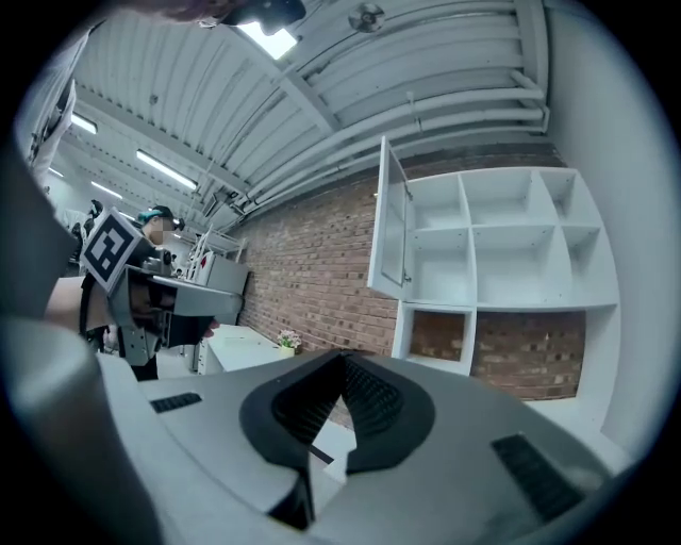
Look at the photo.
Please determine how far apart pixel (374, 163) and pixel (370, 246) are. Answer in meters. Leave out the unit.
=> 0.89
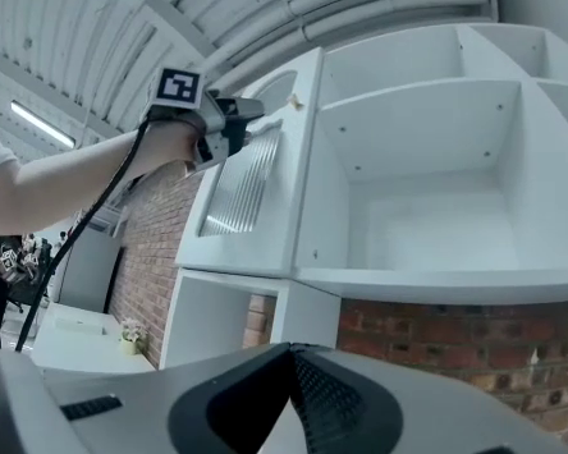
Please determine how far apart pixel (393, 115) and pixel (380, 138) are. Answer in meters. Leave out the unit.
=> 0.06
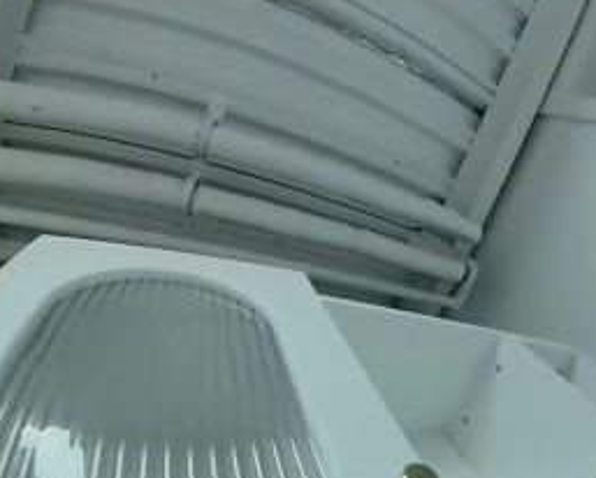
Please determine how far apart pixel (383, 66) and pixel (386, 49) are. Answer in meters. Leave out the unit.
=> 0.07
